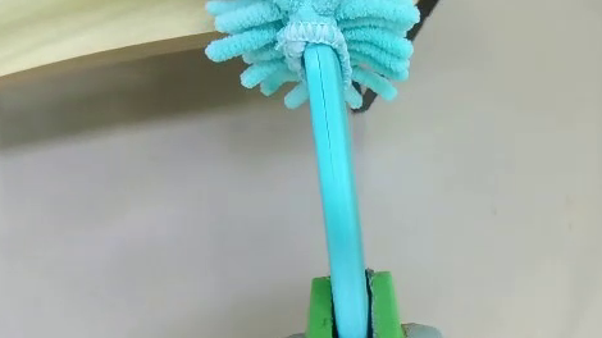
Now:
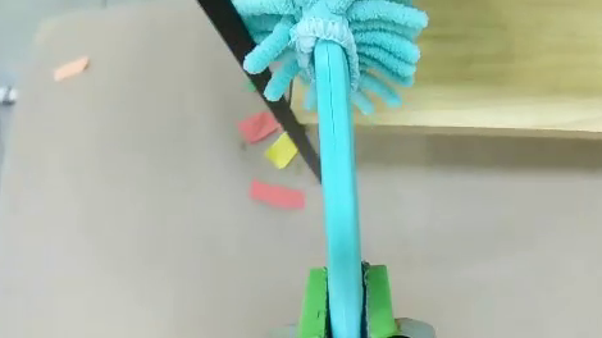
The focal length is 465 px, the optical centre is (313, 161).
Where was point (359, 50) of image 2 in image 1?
moved
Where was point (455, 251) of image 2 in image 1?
[17, 210]
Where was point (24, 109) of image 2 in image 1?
out of view
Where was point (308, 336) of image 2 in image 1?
on the gripper
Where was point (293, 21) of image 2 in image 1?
moved
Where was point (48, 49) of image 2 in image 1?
out of view
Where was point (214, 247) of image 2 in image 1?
out of view
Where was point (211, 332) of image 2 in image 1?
out of view
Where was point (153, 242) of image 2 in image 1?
out of view
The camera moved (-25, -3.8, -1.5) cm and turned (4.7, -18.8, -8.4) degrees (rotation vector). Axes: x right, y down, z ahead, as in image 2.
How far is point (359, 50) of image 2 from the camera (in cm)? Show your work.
Same point in image 1: it moved, so can't triangulate
Depth ≈ 14.3 cm
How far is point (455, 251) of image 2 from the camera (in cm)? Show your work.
Same point in image 1: (17, 210)
Lens distortion: too large to triangulate
Depth ≈ 38.7 cm
